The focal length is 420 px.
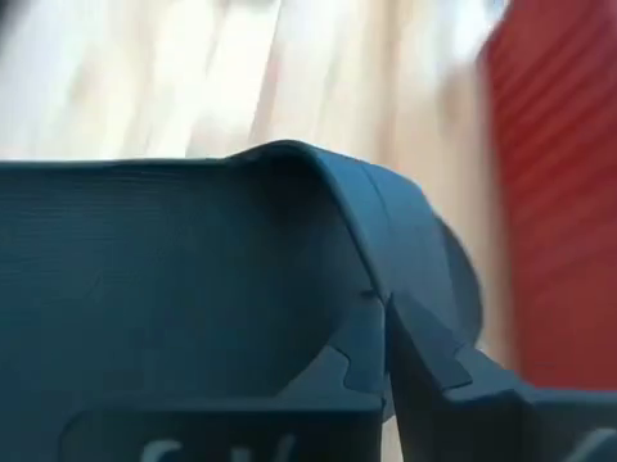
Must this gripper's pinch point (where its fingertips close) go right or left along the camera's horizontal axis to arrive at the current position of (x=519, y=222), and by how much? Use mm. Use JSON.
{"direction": "right", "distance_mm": 177}

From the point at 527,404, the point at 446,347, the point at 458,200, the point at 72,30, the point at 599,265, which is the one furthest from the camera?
the point at 458,200

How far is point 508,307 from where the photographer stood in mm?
366

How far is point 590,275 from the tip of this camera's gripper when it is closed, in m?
0.247

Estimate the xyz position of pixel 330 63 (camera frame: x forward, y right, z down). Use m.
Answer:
(0.440, 0.024, -0.176)

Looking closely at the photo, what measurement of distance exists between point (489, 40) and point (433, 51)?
0.221 ft

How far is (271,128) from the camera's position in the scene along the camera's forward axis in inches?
15.06

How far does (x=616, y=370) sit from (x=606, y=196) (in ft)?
0.389

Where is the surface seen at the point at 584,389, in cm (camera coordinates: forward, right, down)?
(26.1, 18.5, 10.6)

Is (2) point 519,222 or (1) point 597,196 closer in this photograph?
(1) point 597,196

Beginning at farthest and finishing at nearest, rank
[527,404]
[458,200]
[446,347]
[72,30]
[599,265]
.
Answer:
[458,200], [72,30], [599,265], [446,347], [527,404]

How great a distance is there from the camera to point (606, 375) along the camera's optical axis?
247mm

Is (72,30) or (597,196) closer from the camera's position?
(597,196)

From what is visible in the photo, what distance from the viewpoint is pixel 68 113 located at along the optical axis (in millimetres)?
326

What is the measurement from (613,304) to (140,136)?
0.360 meters

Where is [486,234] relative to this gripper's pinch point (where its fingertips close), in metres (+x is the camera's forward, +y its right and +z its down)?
(0.312, 0.165, -0.016)

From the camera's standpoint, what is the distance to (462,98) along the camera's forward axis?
493 millimetres

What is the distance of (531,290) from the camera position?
0.338 meters

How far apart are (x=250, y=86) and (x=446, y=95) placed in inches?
9.39

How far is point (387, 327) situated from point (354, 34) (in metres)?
0.457

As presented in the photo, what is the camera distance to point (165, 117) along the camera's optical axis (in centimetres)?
35.1

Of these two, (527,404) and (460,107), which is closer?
(527,404)

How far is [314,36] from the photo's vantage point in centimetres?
44.7

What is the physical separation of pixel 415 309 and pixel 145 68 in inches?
13.77

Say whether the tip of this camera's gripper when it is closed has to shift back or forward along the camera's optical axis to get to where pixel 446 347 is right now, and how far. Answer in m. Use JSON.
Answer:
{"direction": "back", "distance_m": 0.036}

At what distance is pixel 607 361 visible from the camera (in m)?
0.248

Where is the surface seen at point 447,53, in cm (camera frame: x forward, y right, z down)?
(51.8, 17.8, -22.7)
